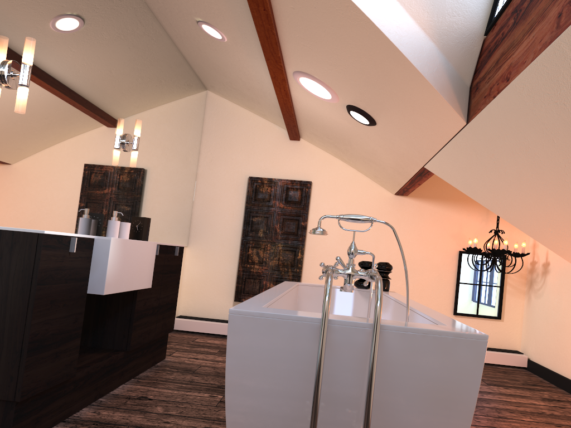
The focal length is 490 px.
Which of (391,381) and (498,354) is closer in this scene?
(391,381)

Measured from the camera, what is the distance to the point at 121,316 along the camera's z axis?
2.89 m

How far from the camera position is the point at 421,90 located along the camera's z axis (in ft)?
7.84

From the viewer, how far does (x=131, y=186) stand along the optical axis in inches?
139

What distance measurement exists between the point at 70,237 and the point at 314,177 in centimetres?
327

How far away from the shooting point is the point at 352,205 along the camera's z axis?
500cm

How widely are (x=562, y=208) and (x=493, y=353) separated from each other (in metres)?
2.94

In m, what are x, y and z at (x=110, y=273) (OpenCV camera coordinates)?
(-0.82, 0.19, 2.32)

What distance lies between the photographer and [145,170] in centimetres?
376

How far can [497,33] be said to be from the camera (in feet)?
6.89

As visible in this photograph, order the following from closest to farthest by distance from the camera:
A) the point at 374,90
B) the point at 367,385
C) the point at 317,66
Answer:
the point at 367,385 < the point at 374,90 < the point at 317,66

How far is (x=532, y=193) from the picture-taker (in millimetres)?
2194

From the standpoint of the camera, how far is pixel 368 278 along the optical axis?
180 cm

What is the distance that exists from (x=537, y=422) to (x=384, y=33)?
7.85 feet

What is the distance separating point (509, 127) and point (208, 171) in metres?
3.57

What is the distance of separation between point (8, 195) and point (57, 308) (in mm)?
586

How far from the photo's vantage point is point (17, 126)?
222 centimetres

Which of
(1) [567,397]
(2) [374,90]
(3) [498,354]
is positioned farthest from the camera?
(3) [498,354]

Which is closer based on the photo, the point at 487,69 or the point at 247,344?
the point at 247,344

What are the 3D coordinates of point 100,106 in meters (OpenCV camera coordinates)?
(-1.11, -0.76, 2.97)

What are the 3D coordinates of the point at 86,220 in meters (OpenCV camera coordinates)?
(-1.18, -0.08, 2.93)

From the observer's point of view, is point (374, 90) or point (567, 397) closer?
point (374, 90)

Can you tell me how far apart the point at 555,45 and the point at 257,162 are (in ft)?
12.4
